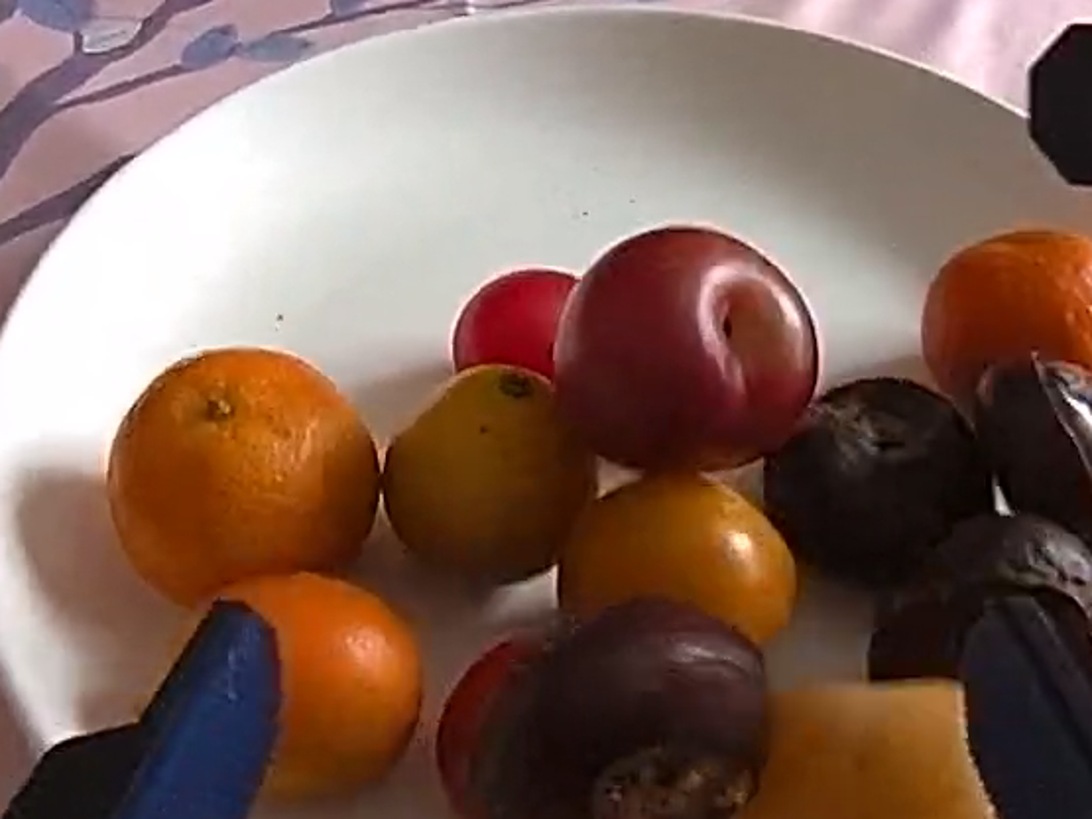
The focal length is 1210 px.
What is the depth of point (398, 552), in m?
0.21
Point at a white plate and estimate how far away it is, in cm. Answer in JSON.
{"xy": [443, 126], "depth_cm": 29.9}
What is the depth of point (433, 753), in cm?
18.6
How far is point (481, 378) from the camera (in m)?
0.20
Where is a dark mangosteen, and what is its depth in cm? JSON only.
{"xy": [630, 737], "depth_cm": 14.8}
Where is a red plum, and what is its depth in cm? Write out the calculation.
Location: (683, 343)
Edge pixels: (553, 355), (816, 344)
Size in pixels = √((816 - 553)² + (355 - 344)²) = 263 px
Real size ≈ 4.3 cm
Distance from the camera = focal length · real size / size in pixels = 1210 · 4.3 / 263 = 19.8 cm
